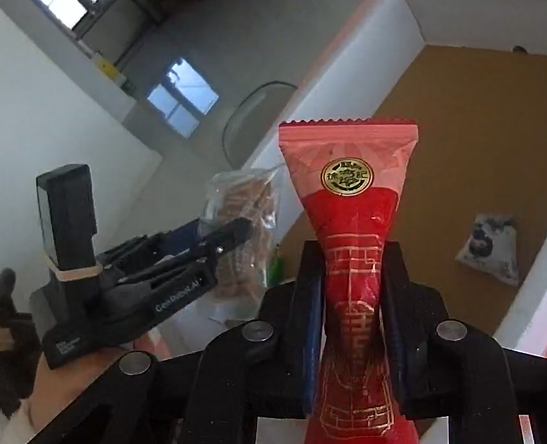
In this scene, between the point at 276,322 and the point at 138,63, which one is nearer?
the point at 276,322

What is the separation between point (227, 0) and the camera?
3.48 metres

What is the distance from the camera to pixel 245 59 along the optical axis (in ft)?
7.85

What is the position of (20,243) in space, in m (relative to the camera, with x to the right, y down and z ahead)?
(-1.337, 0.173, 1.808)

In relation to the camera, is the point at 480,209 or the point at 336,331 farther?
the point at 480,209

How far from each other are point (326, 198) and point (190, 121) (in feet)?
8.02

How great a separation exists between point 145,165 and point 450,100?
6.576 feet

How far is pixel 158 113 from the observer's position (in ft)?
9.28

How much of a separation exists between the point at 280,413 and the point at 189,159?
2146 millimetres

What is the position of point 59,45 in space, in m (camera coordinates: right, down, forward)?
(-1.719, -1.239, 2.563)

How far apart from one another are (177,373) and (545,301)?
18.3cm

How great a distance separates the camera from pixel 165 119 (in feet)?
8.79

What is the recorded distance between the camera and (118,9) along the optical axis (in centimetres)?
422.0

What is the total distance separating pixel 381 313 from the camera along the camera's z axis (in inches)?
3.73

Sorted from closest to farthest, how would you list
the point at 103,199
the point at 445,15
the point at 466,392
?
1. the point at 466,392
2. the point at 445,15
3. the point at 103,199

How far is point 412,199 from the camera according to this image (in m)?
0.36

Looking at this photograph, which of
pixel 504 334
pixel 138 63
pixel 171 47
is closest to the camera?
pixel 504 334

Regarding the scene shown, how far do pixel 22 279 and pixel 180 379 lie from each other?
2265 mm

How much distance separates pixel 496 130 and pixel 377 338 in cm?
32.4

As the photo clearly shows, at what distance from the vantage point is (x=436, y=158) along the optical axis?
368mm

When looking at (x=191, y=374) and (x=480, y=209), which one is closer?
(x=191, y=374)

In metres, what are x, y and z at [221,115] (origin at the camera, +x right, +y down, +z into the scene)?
(-0.297, -0.583, 2.166)

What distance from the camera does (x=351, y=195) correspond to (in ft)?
0.33
